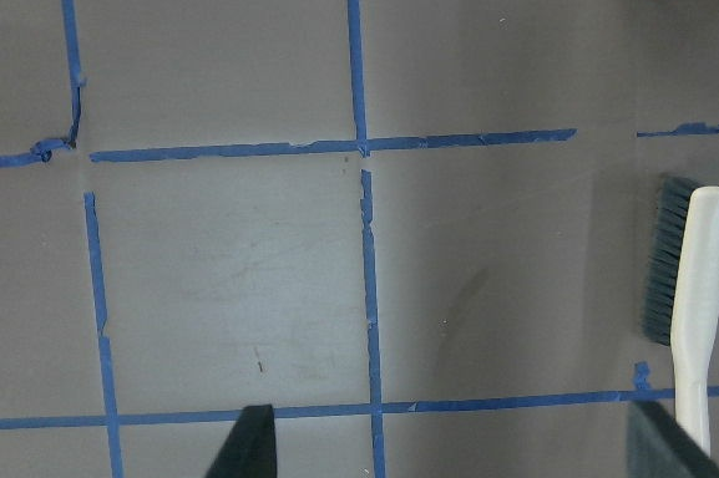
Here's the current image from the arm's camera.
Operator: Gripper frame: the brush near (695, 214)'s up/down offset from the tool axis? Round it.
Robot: 0.02 m up
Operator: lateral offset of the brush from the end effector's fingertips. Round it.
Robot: 0.22 m to the right
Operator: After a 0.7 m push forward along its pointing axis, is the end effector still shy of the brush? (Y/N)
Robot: N
